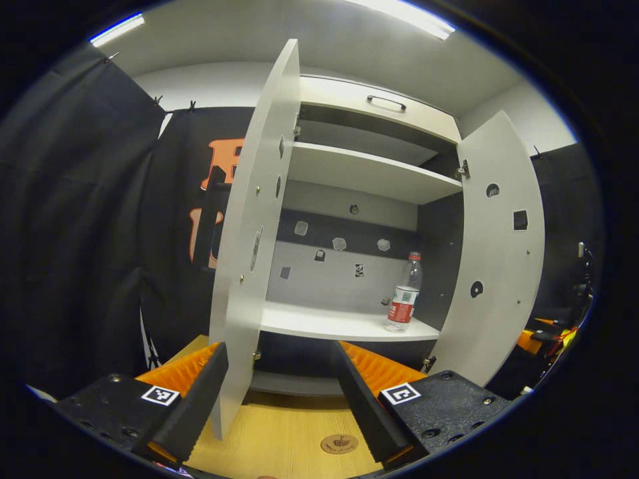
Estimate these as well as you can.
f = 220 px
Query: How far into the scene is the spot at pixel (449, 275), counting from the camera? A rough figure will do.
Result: Around 52 centimeters.
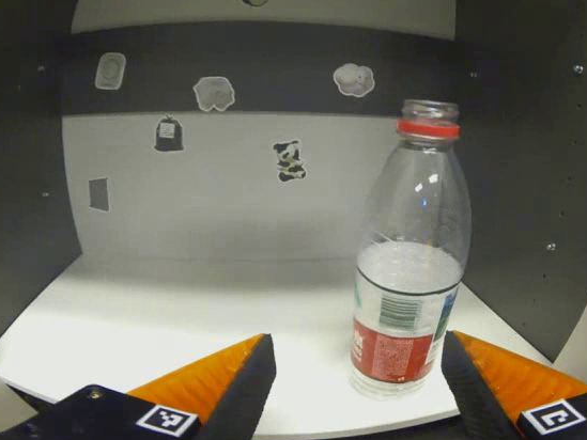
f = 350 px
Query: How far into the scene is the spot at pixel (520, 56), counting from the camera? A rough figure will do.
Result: Around 23 centimeters.
